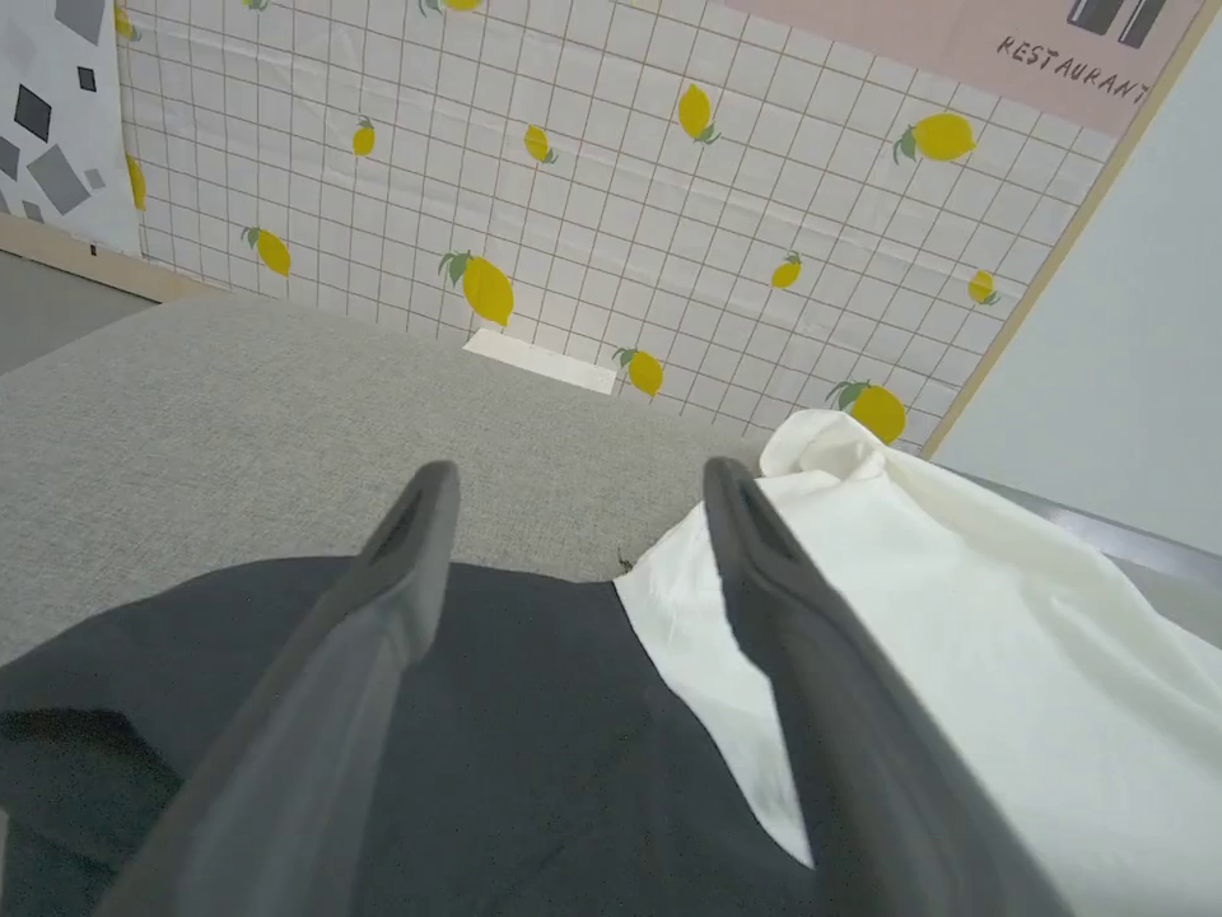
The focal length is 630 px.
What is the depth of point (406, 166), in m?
0.810
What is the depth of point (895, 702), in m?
0.065
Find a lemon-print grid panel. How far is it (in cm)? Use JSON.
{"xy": [635, 191], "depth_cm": 76.9}
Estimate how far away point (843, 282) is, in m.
0.766
